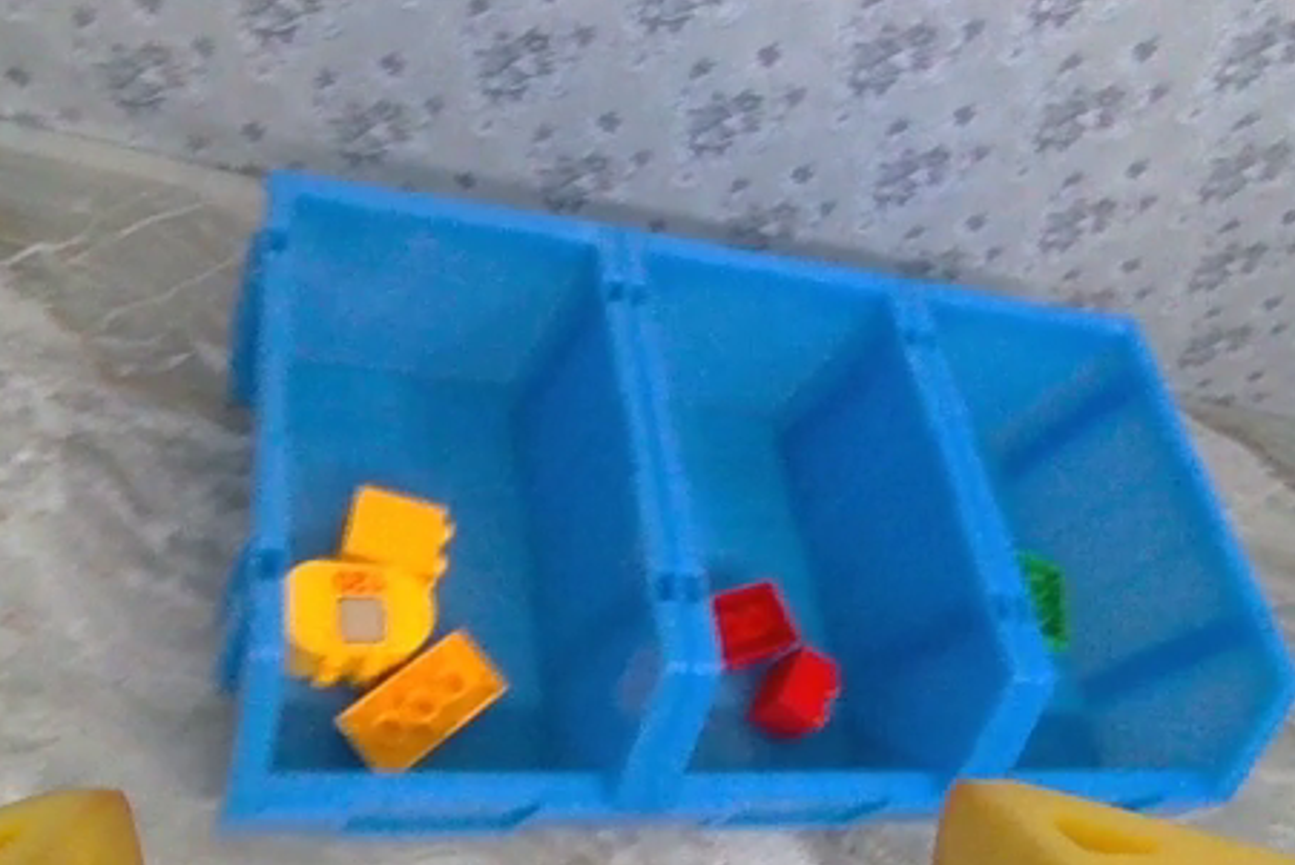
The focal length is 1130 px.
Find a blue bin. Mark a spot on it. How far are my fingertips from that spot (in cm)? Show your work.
Where the fingertips would meet: pixel (532, 848), depth ≈ 9.3 cm
Blue bin: pixel (435, 349), depth ≈ 53.7 cm
Forward = object depth − fingertip depth = 53.7 − 9.3 = 44.4 cm
Right of the fingertips ≈ -4.0 cm
Down from the fingertips ≈ -7.1 cm
Distance = √(forward² + right² + down²) = √(44.4² + (-4.0)² + (-7.1)²) = 45.1 cm
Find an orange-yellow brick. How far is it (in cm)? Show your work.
Location: (397, 530)
Edge pixels: (347, 517), (443, 548)
Size in pixels = √((443 − 347)² + (548 − 517)²) = 101 px
Actual size ≈ 4.2 cm
Depth = focal length × actual size ÷ size in pixels = 1130 × 4.2 ÷ 101 = 47.0 cm
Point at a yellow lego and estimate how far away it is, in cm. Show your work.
Location: (449, 682)
Edge pixels: (359, 753), (484, 656)
Size in pixels = √((484 − 359)² + (753 − 656)²) = 158 px
Actual size ≈ 6.4 cm
Depth = focal length × actual size ÷ size in pixels = 1130 × 6.4 ÷ 158 = 45.8 cm
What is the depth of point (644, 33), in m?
0.542
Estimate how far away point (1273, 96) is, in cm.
57.7
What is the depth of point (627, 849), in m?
0.470
